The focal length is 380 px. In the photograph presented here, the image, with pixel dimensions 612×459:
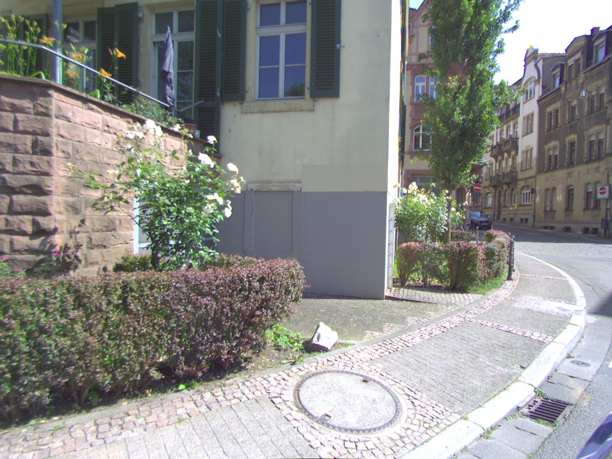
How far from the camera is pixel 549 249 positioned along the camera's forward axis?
16708mm

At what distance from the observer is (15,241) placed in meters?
3.62

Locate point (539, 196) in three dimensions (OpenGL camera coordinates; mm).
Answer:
(21933, 2998, -34831)

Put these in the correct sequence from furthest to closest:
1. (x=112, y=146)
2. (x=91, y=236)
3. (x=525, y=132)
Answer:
1. (x=525, y=132)
2. (x=112, y=146)
3. (x=91, y=236)

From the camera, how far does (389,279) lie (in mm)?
6770

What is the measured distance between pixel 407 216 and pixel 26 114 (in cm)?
653

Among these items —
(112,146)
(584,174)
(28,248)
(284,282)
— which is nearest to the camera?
(28,248)

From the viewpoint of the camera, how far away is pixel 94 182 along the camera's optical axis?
4151mm

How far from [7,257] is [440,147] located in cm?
1143

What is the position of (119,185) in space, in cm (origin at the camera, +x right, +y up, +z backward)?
(-193, 44, -400)

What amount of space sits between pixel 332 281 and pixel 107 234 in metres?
3.47

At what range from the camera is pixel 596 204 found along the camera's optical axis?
26951 millimetres

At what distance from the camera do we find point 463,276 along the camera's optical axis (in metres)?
6.89

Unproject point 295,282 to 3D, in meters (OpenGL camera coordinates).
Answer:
(-0.17, -0.88, -6.56)

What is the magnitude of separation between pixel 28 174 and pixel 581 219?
3458cm

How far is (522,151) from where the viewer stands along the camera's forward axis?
3840cm

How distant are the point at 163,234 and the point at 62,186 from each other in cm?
129

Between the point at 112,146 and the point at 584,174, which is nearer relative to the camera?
the point at 112,146

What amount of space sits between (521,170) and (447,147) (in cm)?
3225

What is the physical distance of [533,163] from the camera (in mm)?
36442

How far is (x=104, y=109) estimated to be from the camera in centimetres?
433

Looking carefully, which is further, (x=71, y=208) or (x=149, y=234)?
(x=71, y=208)

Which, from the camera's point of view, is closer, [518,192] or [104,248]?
[104,248]
